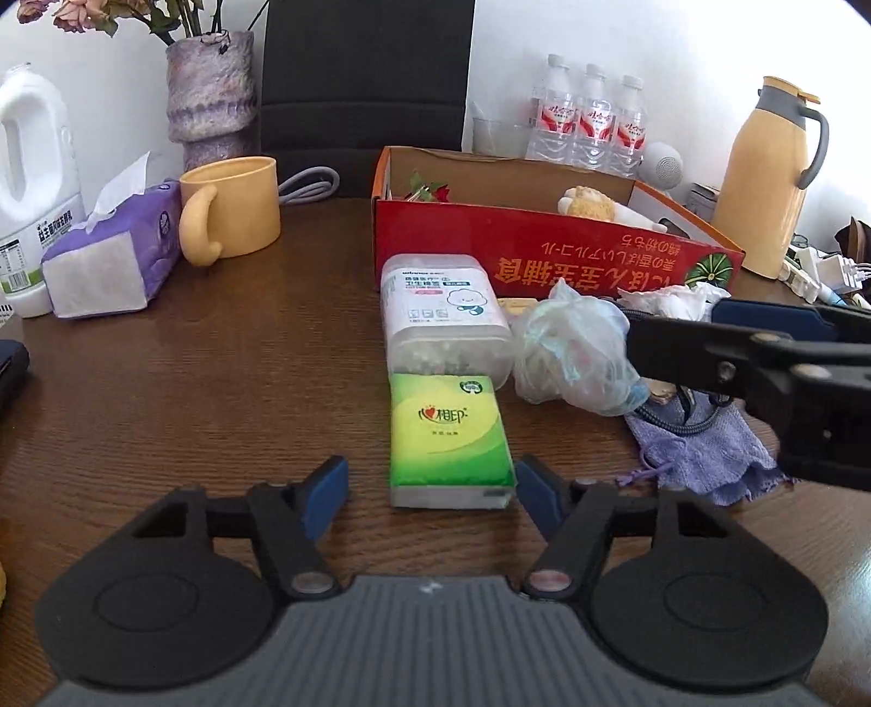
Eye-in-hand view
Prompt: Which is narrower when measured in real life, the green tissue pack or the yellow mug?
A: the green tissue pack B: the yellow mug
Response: A

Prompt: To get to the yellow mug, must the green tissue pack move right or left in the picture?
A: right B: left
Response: B

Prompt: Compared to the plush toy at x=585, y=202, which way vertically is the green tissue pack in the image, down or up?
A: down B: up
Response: A

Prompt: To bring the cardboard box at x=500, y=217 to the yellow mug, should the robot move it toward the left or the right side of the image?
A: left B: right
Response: A

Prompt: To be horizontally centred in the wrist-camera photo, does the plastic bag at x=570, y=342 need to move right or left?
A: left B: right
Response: A

